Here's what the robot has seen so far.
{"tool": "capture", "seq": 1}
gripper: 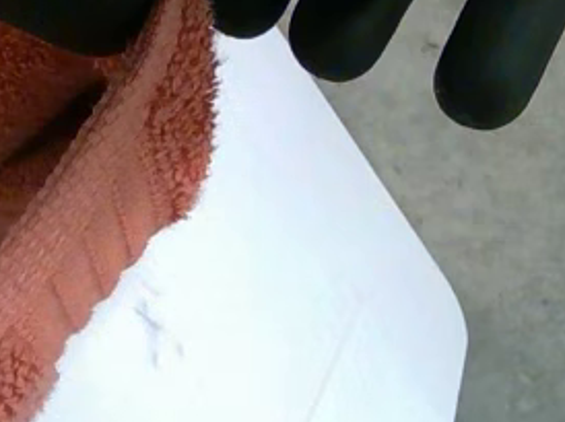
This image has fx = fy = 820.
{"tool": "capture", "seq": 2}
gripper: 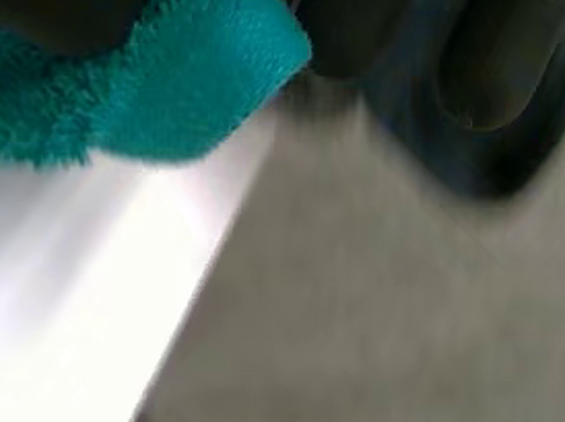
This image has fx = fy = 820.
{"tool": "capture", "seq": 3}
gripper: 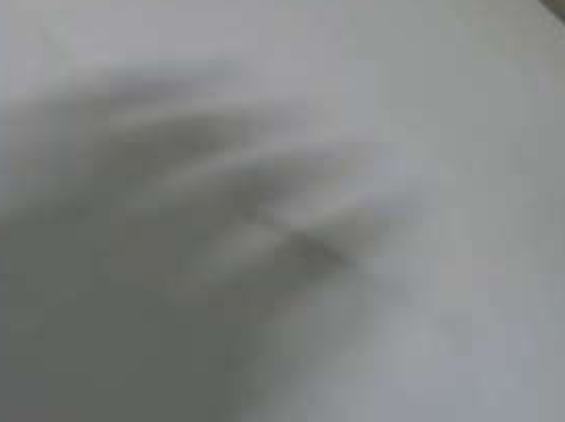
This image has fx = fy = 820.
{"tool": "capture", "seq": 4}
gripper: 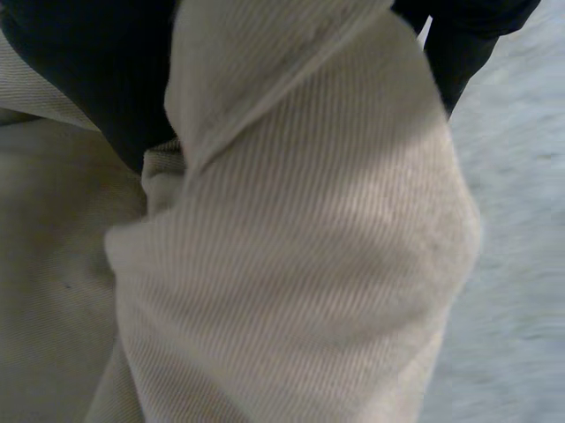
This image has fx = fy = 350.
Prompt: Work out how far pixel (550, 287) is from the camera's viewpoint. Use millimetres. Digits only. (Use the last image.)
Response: 443

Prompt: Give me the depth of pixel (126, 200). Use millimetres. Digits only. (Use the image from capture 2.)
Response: 255

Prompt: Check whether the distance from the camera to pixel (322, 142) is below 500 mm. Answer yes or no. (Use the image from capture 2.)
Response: no

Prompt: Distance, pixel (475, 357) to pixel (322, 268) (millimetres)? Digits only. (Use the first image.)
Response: 296

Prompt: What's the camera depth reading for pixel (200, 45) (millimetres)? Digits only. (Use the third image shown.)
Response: 277

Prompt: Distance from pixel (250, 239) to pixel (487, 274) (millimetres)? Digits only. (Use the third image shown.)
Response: 104

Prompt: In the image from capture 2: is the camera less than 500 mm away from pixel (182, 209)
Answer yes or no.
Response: yes

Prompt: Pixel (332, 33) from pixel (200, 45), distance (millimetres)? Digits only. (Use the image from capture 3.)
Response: 92

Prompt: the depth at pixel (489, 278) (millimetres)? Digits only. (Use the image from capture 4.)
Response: 463

